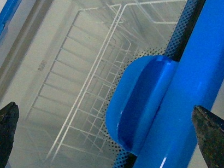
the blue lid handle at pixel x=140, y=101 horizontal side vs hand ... right
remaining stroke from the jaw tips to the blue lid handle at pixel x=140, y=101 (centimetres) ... 5
